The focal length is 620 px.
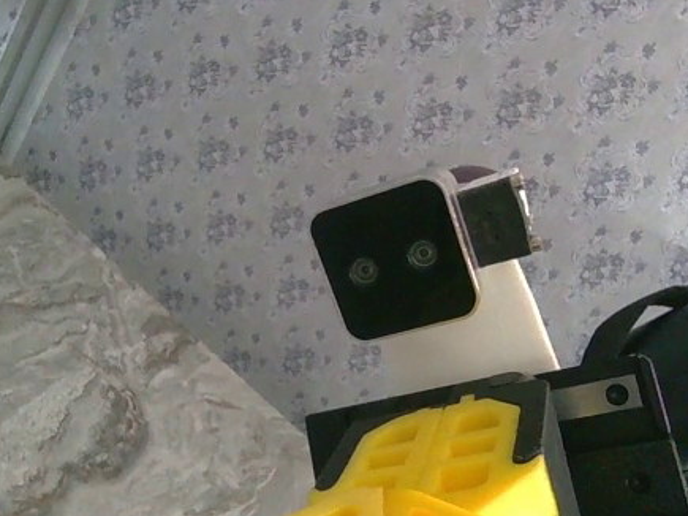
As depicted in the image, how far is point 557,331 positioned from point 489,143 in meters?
0.216

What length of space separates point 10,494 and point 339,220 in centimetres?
44.2

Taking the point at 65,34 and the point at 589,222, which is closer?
the point at 589,222

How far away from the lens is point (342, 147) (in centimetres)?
68.3

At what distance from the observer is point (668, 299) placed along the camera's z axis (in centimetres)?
19.9

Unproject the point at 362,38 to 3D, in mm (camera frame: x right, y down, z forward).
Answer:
(20, -226, 652)

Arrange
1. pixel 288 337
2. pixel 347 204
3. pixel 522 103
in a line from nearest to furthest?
1. pixel 347 204
2. pixel 522 103
3. pixel 288 337

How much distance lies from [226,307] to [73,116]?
0.303 meters

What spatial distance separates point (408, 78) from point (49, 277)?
0.429 m

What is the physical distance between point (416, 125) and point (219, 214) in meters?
0.258

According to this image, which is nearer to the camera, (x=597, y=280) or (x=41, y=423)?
(x=41, y=423)

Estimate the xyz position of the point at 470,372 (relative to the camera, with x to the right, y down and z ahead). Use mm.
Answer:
(34, 31, 163)

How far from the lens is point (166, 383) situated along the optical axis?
0.647m

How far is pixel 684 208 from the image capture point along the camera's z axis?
1.968 ft

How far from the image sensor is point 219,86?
71.3 centimetres

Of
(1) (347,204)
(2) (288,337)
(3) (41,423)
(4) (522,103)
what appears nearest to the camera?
(1) (347,204)

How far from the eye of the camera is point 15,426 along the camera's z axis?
1.672 feet

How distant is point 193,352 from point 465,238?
601 mm

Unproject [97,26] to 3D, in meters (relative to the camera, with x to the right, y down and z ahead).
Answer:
(-0.289, -0.270, 0.746)

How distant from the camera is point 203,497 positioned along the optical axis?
0.567 meters

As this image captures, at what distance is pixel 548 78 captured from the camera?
611 millimetres

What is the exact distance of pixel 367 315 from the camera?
0.525ft

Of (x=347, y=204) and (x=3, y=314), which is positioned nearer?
(x=347, y=204)
